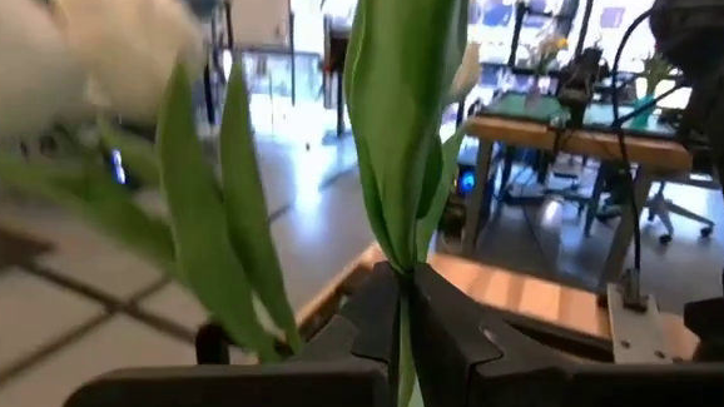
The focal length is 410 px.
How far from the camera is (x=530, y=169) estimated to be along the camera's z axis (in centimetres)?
302.8

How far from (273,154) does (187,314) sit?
7.852ft

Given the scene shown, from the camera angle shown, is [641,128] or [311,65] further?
[311,65]

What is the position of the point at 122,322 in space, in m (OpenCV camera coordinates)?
(-0.991, 0.492, 1.661)

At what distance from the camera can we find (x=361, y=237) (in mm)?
2510

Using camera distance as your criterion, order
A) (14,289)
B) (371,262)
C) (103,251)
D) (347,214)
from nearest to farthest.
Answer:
(371,262) → (14,289) → (103,251) → (347,214)

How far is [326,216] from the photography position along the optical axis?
2763 mm

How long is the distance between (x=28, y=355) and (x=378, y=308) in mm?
1937

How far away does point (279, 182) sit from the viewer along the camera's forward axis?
10.752 feet

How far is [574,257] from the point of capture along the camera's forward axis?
7.321 feet

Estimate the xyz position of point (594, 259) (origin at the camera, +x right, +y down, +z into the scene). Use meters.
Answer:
(1.285, 0.312, 2.211)

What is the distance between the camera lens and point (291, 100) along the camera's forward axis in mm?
4406

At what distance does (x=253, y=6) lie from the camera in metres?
3.988

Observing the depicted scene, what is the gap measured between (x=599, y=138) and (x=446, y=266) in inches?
45.27

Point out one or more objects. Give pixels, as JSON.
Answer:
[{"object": "leaves", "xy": [392, 122]}]

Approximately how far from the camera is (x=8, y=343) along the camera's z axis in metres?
1.524

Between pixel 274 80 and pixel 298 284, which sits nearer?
pixel 298 284

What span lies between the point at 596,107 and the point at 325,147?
9.448 feet
